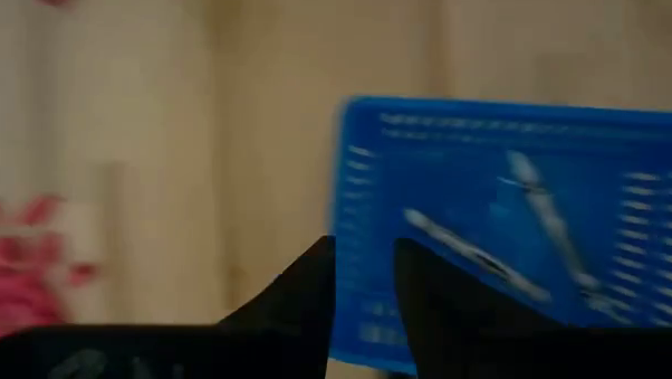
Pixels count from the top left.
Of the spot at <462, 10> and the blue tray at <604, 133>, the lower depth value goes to the blue tray at <604, 133>.
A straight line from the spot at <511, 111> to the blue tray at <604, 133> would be 4.7 cm long.
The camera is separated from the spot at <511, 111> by 14.0 cm.
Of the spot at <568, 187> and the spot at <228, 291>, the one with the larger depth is the spot at <228, 291>.
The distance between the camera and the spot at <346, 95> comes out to 20.7 cm.
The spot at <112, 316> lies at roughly 23.8 cm from the camera.
